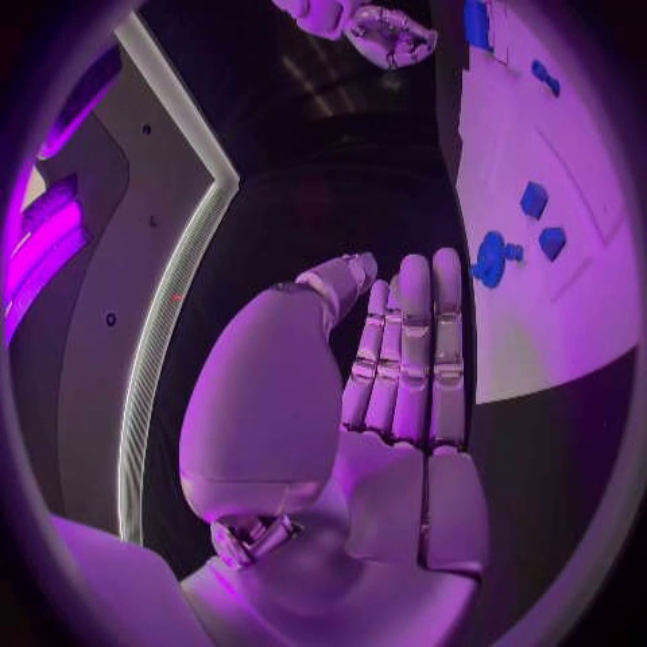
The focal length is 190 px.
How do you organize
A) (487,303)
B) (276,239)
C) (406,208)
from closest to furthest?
(487,303) → (406,208) → (276,239)

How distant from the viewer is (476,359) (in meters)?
0.224

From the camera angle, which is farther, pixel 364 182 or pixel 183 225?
pixel 183 225

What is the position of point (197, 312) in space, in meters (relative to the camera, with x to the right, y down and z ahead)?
(-0.846, -0.054, 1.030)

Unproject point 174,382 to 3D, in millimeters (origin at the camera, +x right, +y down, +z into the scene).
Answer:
(-1031, 329, 965)

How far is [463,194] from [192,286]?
157.1 cm

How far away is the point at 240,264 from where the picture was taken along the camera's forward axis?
0.955 meters

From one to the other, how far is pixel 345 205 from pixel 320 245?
0.201 m

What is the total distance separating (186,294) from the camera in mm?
1165

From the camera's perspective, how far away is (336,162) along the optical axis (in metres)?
0.887

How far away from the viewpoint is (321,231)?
775 mm

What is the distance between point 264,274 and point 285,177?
616 millimetres

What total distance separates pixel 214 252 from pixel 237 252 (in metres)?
0.303

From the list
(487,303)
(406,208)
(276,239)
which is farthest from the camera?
(276,239)

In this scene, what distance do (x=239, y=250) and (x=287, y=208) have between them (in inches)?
14.24

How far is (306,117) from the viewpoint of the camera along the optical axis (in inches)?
33.94

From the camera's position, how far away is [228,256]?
3.403 feet

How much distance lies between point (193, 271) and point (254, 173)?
2.698 ft

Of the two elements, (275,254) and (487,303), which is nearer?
(487,303)

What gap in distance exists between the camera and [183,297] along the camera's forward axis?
3.780 ft

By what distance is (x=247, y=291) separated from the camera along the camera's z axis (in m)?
0.867

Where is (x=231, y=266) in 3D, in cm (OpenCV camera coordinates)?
(-56.9, -27.2, 99.6)

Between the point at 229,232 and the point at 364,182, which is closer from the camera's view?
the point at 364,182
